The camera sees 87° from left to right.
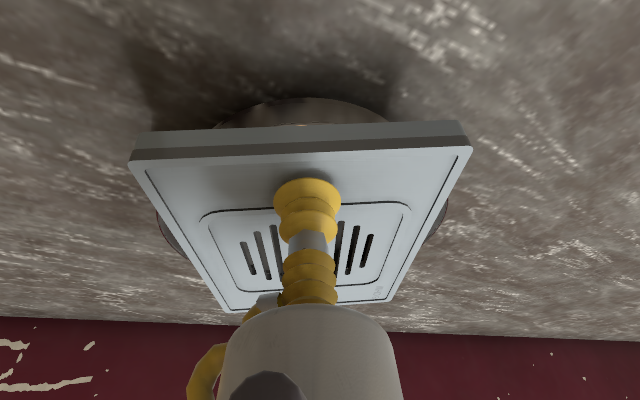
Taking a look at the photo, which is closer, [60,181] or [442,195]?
[442,195]

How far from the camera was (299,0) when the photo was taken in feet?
0.414

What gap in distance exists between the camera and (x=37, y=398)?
0.331 metres

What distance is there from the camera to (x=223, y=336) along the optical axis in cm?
43.3

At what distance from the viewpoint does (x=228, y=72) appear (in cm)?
14.8

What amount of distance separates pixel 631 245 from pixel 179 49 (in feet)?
1.420

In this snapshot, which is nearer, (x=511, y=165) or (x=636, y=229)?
(x=511, y=165)

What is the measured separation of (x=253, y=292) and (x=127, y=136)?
11.2cm

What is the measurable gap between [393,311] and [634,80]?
0.357 meters

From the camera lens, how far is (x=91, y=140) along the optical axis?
17.3cm

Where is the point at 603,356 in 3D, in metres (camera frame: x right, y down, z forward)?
(0.603, 0.333, 0.712)

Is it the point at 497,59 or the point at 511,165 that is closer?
the point at 497,59

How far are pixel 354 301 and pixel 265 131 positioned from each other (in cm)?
15.8

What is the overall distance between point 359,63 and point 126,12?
93 millimetres

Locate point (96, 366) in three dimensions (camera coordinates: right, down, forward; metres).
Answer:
(-0.243, 0.181, 0.364)

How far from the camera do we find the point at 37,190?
200mm

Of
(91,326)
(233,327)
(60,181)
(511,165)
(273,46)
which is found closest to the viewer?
(273,46)

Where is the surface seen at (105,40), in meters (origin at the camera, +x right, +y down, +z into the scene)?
(-0.085, -0.063, 0.133)

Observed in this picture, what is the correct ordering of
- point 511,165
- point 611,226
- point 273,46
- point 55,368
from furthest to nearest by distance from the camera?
1. point 55,368
2. point 611,226
3. point 511,165
4. point 273,46

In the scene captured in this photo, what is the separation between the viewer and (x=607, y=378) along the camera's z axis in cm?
67.9

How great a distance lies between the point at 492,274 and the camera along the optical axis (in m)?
0.370

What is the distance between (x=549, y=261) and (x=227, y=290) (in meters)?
0.333

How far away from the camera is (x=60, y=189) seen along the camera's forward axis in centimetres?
20.1
